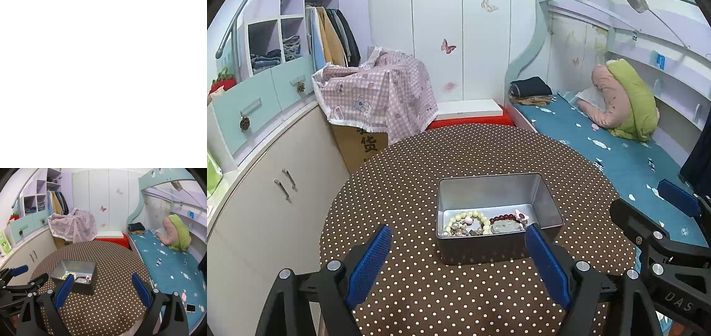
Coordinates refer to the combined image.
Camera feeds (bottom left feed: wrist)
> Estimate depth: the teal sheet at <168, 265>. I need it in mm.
That's 685 millimetres.
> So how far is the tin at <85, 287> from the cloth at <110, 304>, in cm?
Around 9.0 centimetres.
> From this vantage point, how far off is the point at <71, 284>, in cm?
Maybe 10.0 centimetres.
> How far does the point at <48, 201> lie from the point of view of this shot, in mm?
That's 884 millimetres.
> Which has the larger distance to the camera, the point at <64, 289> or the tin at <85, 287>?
The tin at <85, 287> is further away.
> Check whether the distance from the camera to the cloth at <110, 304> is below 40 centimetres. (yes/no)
yes
